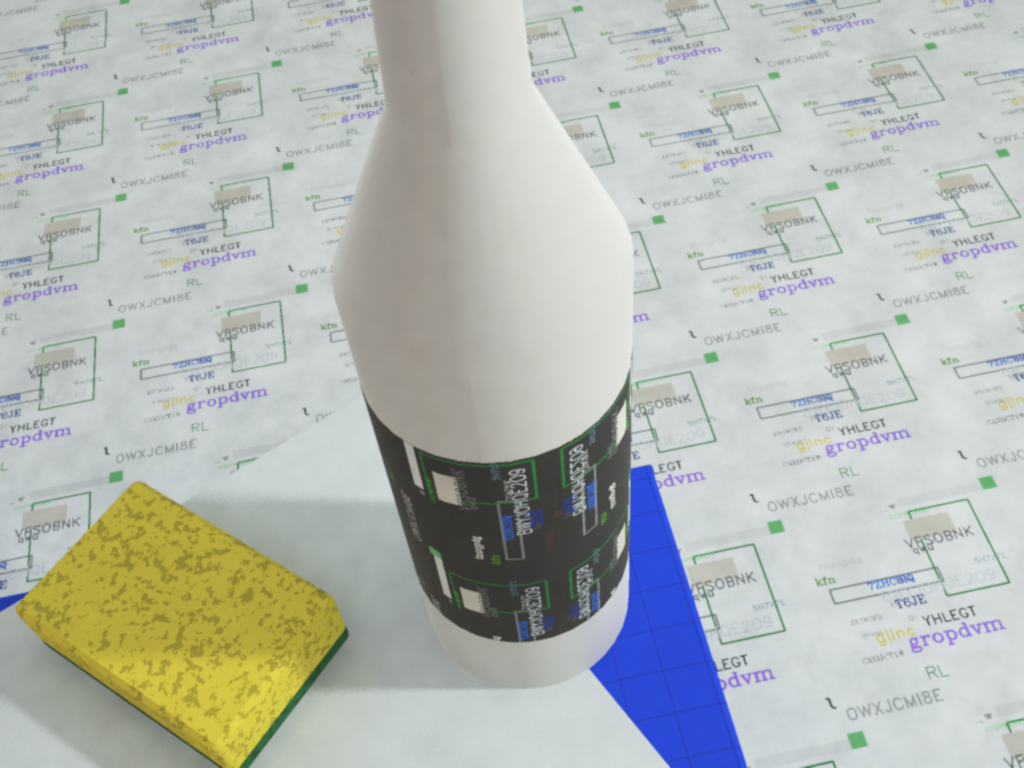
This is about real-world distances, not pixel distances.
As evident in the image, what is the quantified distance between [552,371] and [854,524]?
0.976 m

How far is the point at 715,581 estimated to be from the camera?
1.150 meters

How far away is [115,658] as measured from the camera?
0.403 m

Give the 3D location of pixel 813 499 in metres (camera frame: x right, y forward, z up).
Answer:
(0.311, 1.197, -0.119)

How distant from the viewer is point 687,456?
1240mm

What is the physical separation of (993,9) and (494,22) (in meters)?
1.651

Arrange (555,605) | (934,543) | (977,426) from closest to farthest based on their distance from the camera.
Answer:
(555,605)
(934,543)
(977,426)

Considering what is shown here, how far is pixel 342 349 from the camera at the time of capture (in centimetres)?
136.4

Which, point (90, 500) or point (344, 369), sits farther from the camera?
point (344, 369)

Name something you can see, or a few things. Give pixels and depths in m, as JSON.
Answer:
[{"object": "sponge", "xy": [186, 624], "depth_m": 0.409}]

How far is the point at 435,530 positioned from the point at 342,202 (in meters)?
1.224

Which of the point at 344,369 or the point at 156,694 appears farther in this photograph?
the point at 344,369

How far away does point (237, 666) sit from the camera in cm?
39.8

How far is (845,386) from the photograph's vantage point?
4.196ft

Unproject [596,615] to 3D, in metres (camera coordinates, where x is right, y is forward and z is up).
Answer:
(0.029, 0.391, -0.078)

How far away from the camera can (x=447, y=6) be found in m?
0.215

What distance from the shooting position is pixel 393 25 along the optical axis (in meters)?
0.222

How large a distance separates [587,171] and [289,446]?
0.256m
